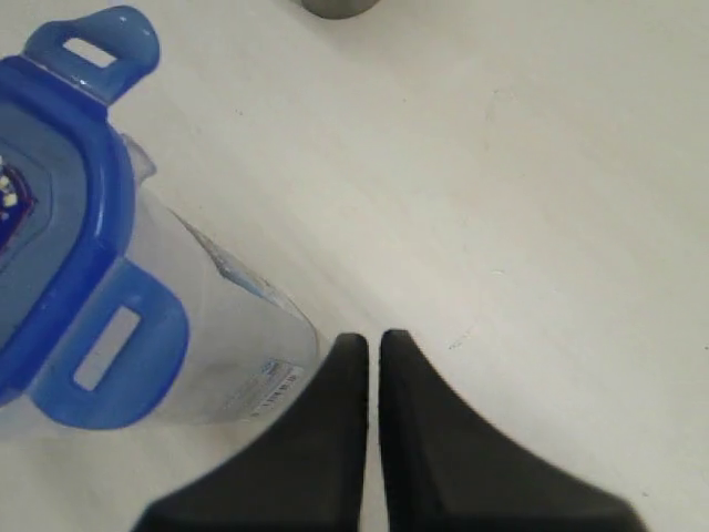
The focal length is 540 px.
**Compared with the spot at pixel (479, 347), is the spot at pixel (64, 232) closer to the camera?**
yes

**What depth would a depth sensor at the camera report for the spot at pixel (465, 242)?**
29cm

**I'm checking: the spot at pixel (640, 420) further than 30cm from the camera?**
no

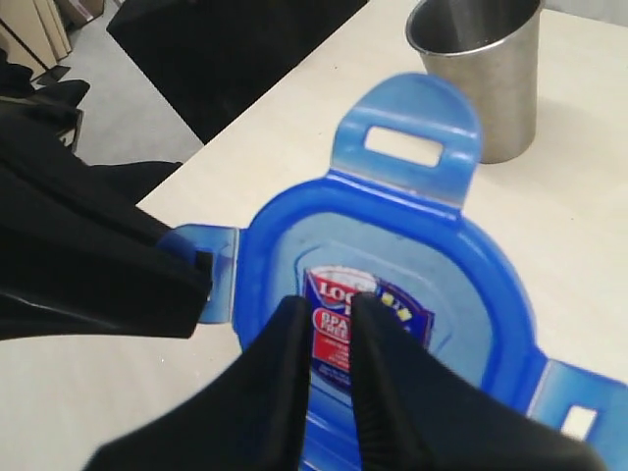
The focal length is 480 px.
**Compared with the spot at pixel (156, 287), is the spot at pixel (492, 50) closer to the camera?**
no

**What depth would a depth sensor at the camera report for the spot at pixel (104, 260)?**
13cm

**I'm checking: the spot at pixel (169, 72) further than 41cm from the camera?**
yes

